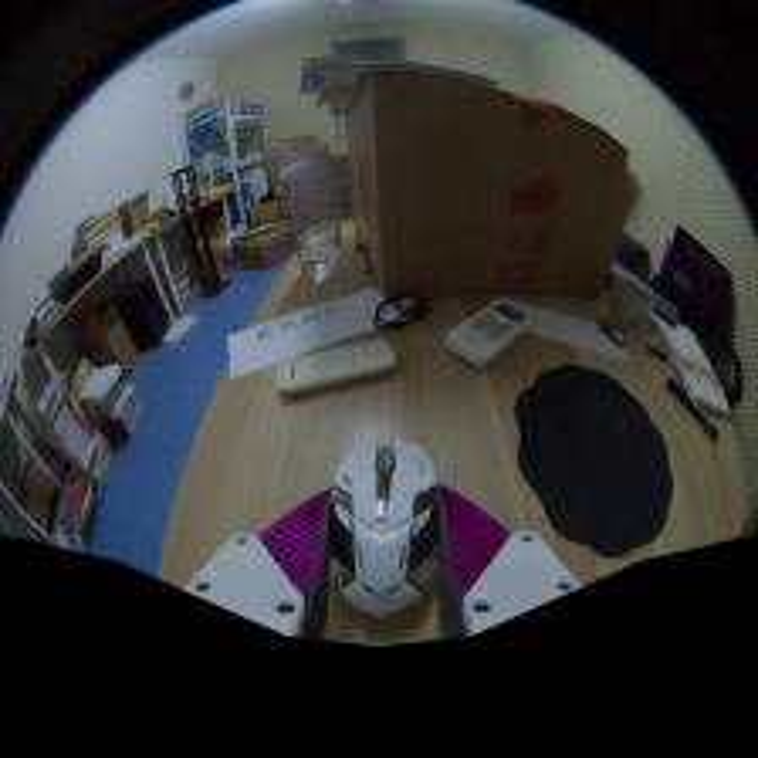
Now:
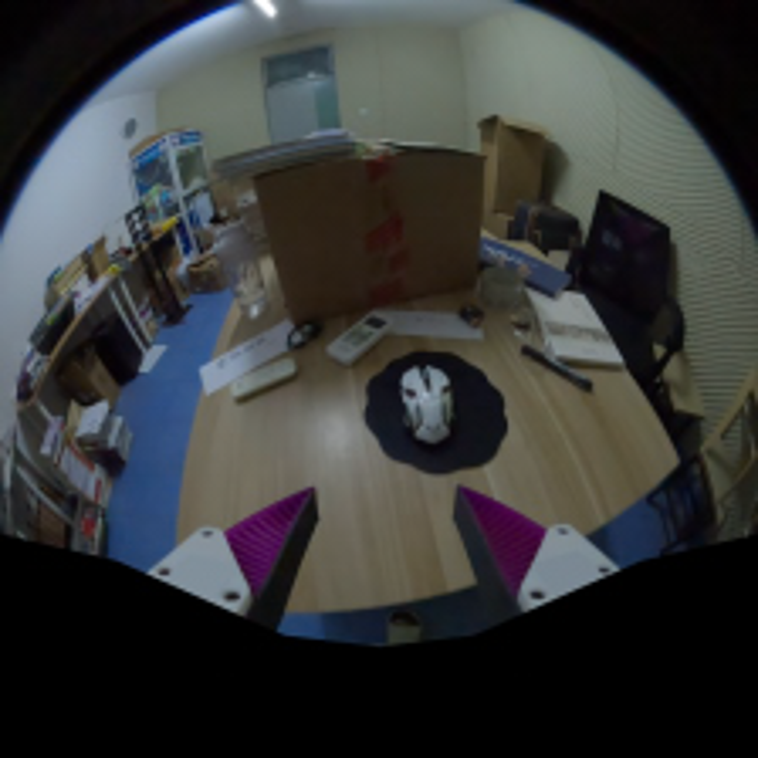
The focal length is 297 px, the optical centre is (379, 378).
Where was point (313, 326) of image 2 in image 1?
[417, 301]
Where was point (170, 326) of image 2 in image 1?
[206, 298]
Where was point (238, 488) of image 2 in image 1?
hidden
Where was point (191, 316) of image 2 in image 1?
[230, 291]
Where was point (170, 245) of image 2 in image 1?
[218, 215]
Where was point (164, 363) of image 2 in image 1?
[192, 336]
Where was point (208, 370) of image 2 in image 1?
[240, 340]
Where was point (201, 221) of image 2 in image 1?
[254, 196]
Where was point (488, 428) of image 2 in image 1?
[655, 484]
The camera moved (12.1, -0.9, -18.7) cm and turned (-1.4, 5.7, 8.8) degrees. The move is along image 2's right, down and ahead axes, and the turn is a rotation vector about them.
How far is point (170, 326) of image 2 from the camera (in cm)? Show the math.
Same point in image 1: (206, 298)
Lens distortion: too large to triangulate
Depth: about 206.8 cm
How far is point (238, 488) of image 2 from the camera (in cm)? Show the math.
Same point in image 1: hidden, so can't triangulate
Depth: about 34.8 cm
